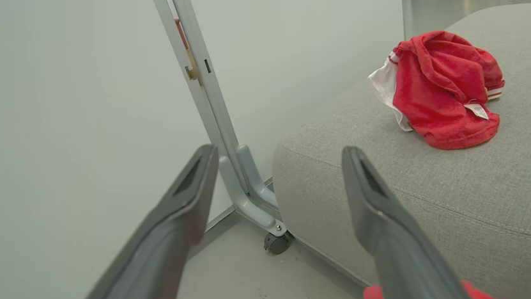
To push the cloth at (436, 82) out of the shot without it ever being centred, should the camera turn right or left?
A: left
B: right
A
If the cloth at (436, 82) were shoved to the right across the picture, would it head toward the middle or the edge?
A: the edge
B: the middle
A
